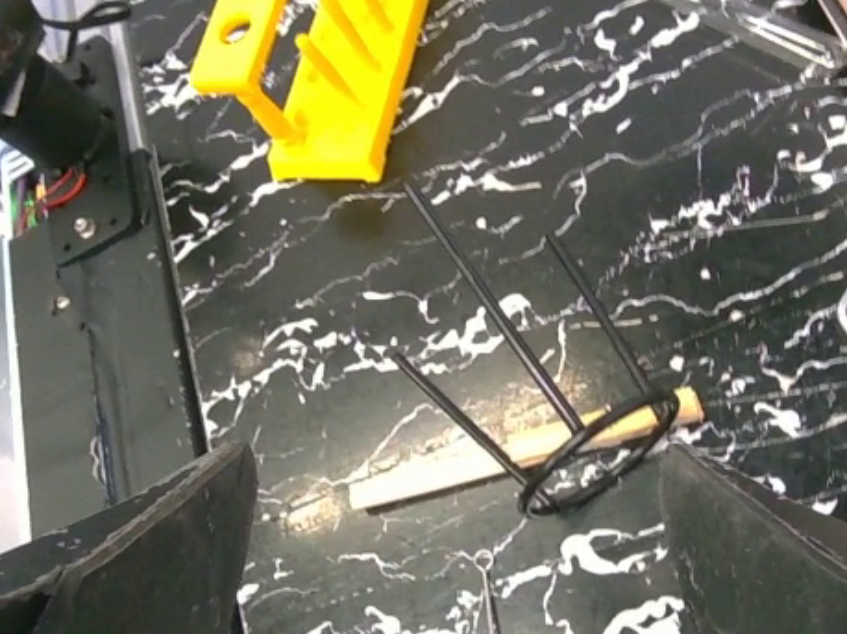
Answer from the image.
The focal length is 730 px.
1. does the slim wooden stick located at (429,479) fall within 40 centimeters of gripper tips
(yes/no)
yes
